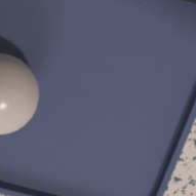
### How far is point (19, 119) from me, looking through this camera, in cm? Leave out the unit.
33.4

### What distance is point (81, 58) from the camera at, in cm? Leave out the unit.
37.0

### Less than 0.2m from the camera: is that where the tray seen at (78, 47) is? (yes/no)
No.

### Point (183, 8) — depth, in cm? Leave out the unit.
35.9

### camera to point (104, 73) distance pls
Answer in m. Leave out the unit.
0.375

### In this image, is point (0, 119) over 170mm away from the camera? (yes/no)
Yes.

